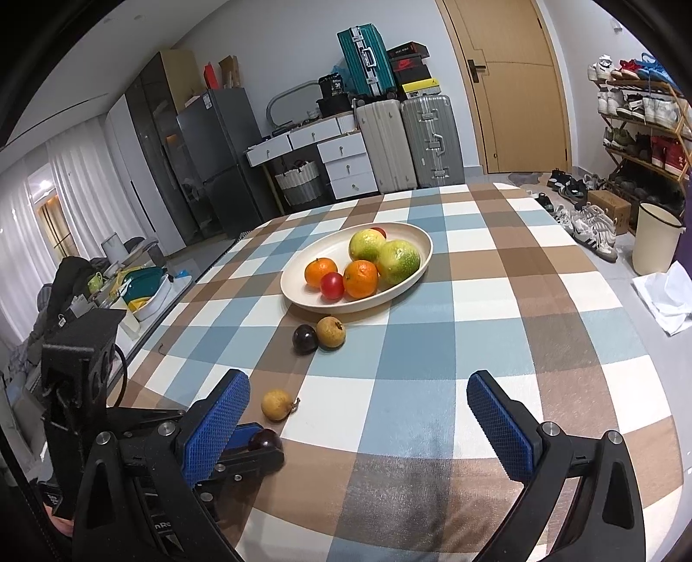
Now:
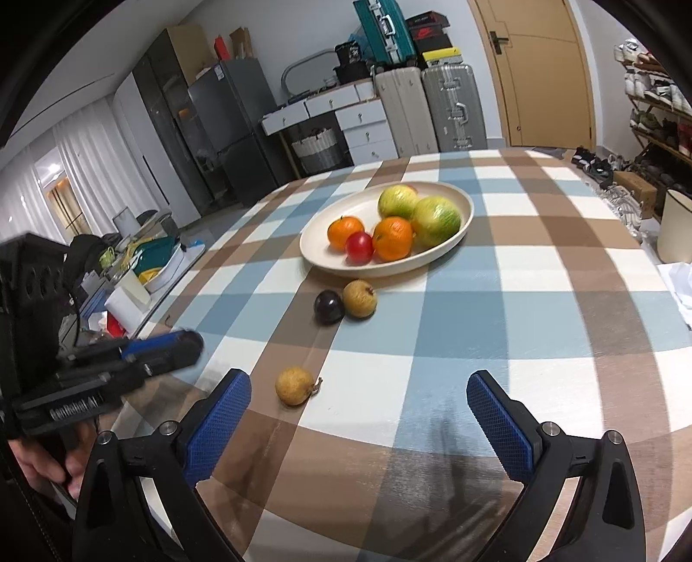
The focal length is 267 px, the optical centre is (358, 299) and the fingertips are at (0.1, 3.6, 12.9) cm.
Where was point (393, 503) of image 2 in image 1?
[360, 499]
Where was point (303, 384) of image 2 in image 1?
[284, 402]
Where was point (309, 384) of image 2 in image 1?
[289, 402]
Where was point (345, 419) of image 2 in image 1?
[319, 431]
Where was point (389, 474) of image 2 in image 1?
[355, 474]
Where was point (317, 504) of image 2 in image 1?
[297, 502]
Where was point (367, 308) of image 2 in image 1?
[337, 340]
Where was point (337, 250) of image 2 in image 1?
[313, 288]
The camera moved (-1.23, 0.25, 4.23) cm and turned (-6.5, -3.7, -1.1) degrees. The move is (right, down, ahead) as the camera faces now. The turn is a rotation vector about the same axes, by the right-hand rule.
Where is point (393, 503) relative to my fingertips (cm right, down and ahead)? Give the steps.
Match in image 1: (360, 499)
Lens distortion: noticeable, but triangulation still works here
Corrected for the turn = (360, 499) rotated by (6.5, 3.7, 1.1) degrees = (373, 456)
Parallax in y = 456 − 503 = -47 px
Pixels from centre = 456 − 299 = 157 px
Depth = (focal length × move down − pixels from centre × move ahead) ÷ parallax = (267 × 0.25 − 157 × 4.23) ÷ (-47) = (66.75 − 664.11) ÷ (-47) = -597.36 ÷ (-47) = 12.7 cm
Right of the camera ≈ 2.2 cm
Down from the camera ≈ 12.5 cm
Offset = (right, down, depth) − fingertips = (2.2, 12.5, 12.7) − (0.1, 3.6, 12.9) = (2.1, 8.9, -0.2) cm
Would closing now pinch that exact spot? no
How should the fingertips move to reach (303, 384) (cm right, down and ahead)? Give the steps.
Match in image 1: (284, 402)
Lens distortion: too large to triangulate
Estimated depth ≈ 18.3 cm
Right of the camera ≈ -4.0 cm
Down from the camera ≈ 6.2 cm
Offset = (right, down, depth) − fingertips = (-4.0, 6.2, 18.3) − (0.1, 3.6, 12.9) = (-4.1, 2.6, 5.4) cm
Would closing now pinch that exact spot? no
